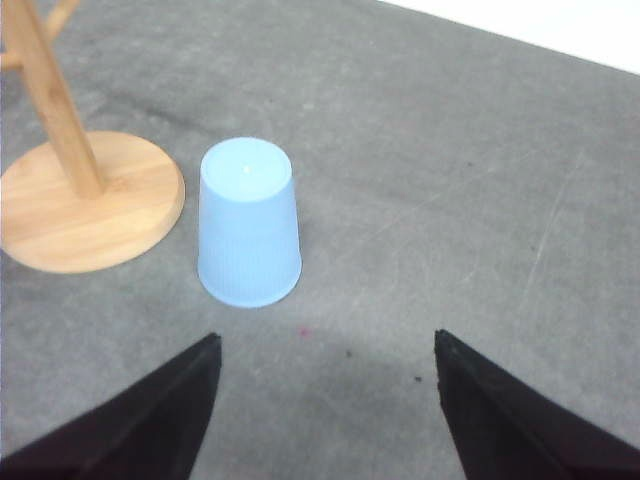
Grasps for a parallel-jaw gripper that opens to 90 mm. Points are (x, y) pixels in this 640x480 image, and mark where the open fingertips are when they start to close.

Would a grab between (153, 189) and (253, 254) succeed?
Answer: No

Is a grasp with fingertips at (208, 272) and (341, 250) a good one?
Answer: No

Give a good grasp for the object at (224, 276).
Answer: [[182, 211], [310, 209]]

